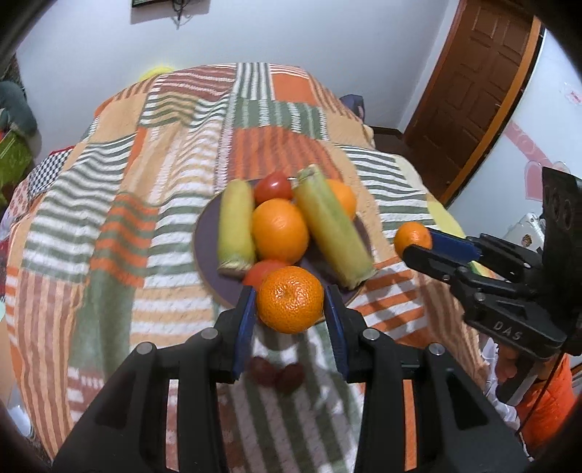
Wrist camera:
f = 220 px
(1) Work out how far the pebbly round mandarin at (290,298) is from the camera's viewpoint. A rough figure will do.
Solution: Around 0.11 m.
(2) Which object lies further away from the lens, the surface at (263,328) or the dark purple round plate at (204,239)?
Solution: The dark purple round plate at (204,239).
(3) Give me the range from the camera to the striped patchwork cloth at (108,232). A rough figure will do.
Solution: Around 0.18 m.
